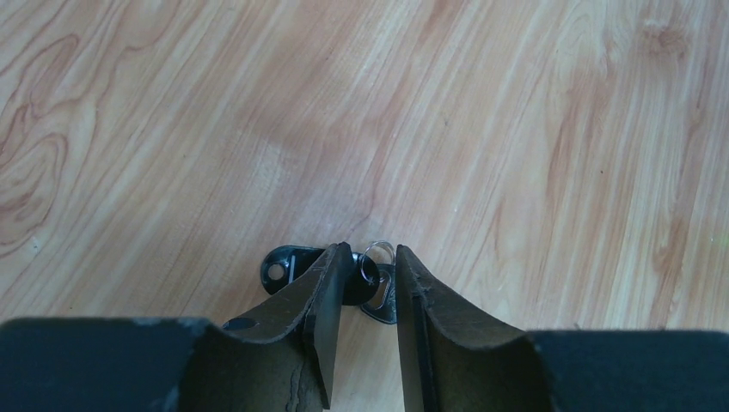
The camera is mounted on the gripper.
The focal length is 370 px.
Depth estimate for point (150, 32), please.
It's about 14.3 cm away.
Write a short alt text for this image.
Dark gripper fingers at a small black item with a ring on a wood-grain surface.
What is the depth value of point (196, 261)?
It's about 13.9 cm away.
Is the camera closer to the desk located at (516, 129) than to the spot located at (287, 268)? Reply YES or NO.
NO
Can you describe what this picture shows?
A dark two-fingered gripper is positioned at a small black object with a thin ring, on a light wood-grain surface.
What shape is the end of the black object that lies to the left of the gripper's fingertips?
It is rounded, with a small round hole in it.
